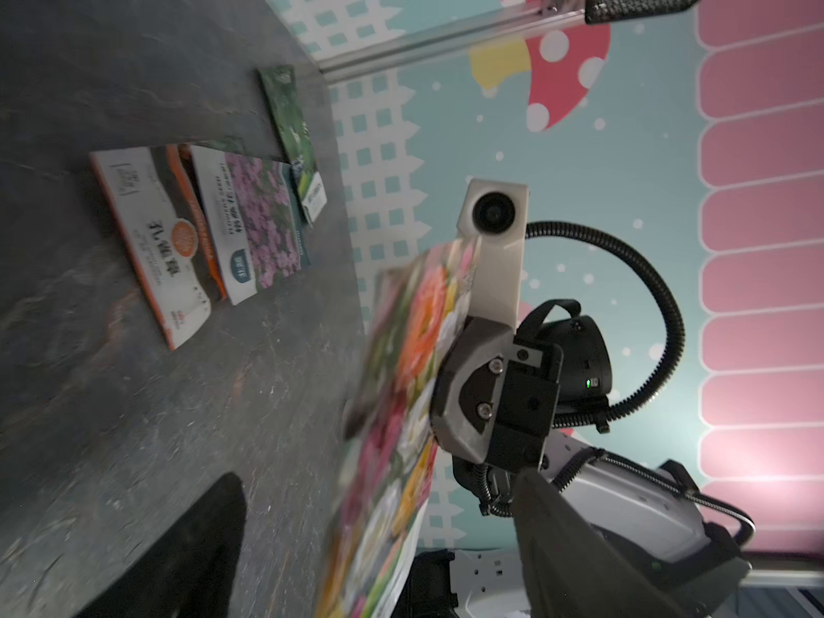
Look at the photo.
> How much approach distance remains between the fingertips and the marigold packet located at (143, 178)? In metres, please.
0.152 m more.
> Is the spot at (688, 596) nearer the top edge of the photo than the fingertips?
No.
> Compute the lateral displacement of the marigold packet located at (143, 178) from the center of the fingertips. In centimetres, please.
Probably 13.9 cm to the left.
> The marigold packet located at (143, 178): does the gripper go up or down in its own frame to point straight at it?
You'd move up.
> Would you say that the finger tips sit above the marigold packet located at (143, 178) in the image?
No.
